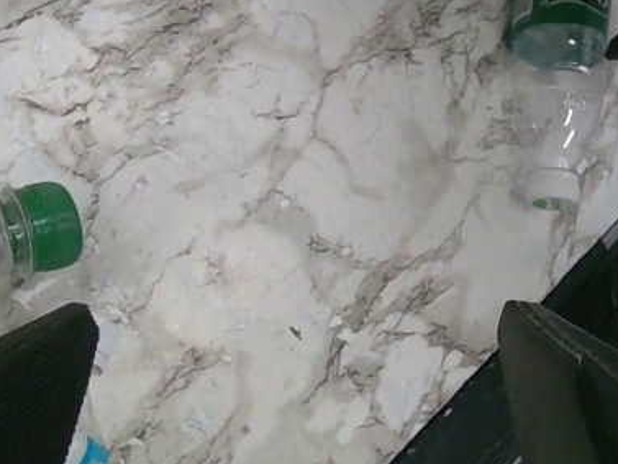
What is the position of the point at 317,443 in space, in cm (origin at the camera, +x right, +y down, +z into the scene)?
(0.4, 10.6, 35.8)

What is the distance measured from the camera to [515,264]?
46.5cm

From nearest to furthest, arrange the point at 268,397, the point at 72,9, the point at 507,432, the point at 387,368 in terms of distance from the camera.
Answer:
the point at 72,9 < the point at 268,397 < the point at 387,368 < the point at 507,432

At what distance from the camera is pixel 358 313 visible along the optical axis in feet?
1.255

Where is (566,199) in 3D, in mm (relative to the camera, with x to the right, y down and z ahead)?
(160, -20, 435)

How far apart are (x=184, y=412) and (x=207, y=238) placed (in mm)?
79

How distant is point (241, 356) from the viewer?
338mm

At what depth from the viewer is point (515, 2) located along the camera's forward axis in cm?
48.3

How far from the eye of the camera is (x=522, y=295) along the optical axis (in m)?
0.467

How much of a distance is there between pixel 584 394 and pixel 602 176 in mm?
481

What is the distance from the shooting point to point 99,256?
0.303 m

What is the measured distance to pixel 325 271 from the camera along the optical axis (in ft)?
1.223

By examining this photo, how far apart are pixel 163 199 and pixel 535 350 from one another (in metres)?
0.227

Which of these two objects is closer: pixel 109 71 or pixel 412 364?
pixel 109 71

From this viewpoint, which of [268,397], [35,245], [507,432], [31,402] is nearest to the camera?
[31,402]

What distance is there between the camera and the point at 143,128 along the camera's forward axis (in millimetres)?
321

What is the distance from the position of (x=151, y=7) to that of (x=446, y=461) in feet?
0.959

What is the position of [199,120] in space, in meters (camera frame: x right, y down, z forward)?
(-0.052, -0.053, 0.338)

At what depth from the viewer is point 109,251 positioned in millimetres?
306

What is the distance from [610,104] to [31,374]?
1.774 feet

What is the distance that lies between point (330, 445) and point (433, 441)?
7.5 cm

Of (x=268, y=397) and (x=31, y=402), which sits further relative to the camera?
(x=268, y=397)

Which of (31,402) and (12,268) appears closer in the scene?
(31,402)
